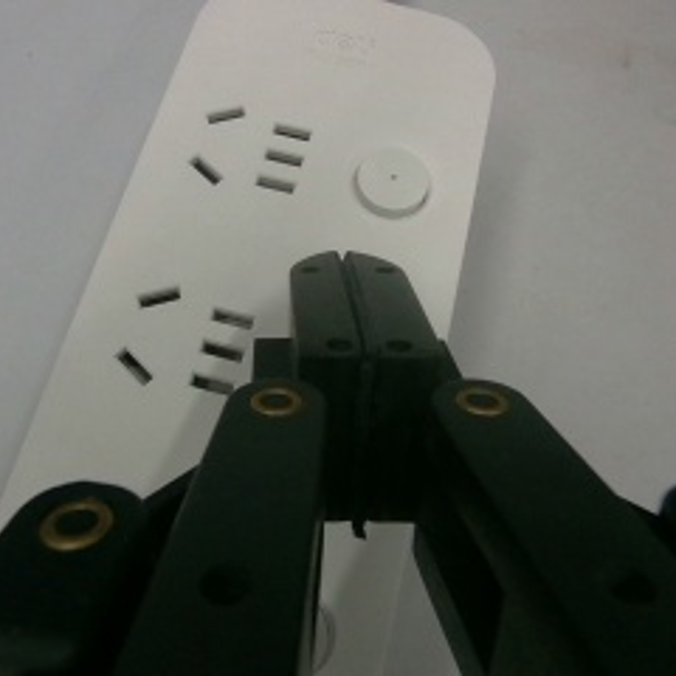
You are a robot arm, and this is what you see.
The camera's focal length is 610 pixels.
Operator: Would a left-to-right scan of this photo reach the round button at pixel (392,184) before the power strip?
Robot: No
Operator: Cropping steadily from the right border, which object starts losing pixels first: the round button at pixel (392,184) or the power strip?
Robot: The round button
